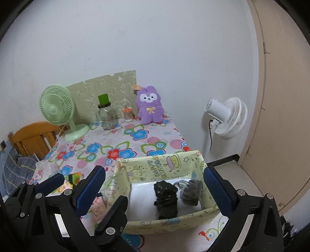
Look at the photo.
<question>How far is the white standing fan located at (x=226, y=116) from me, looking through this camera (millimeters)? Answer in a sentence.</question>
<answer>Seen from the camera, the white standing fan located at (x=226, y=116) lies at a depth of 617 millimeters.</answer>
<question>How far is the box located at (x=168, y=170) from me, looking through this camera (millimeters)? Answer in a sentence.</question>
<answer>Seen from the camera, the box located at (x=168, y=170) lies at a depth of 280 millimeters.</answer>
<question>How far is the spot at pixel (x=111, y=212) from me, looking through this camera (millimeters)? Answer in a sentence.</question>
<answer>Seen from the camera, the spot at pixel (x=111, y=212) lies at a depth of 76 millimeters.</answer>
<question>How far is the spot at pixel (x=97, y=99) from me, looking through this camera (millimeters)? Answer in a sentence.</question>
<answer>Seen from the camera, the spot at pixel (x=97, y=99) lies at a depth of 653 millimeters.</answer>
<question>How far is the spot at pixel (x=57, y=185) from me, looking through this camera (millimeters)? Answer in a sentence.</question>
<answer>Seen from the camera, the spot at pixel (x=57, y=185) lies at a depth of 115 millimeters.</answer>
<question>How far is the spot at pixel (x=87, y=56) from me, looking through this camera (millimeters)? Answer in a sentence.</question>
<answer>Seen from the camera, the spot at pixel (x=87, y=56) lies at a depth of 508 millimeters.</answer>
